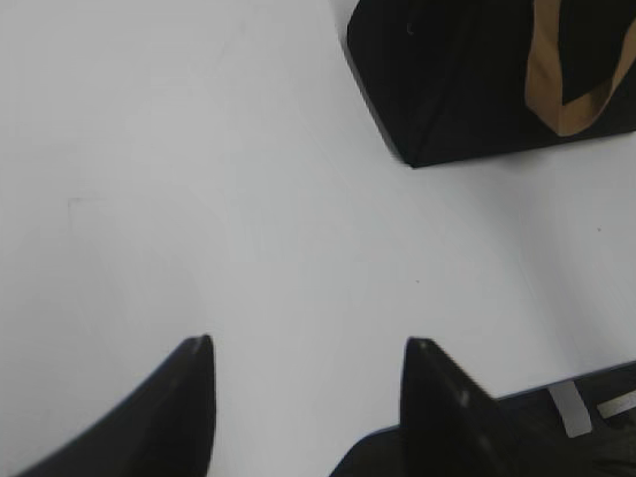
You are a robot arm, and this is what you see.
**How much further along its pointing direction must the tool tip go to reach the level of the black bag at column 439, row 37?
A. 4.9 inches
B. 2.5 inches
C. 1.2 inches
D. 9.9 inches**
D.

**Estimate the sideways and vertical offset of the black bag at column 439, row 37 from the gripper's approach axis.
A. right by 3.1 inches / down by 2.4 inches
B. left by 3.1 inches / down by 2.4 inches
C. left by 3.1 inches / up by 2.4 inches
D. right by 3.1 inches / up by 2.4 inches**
D.

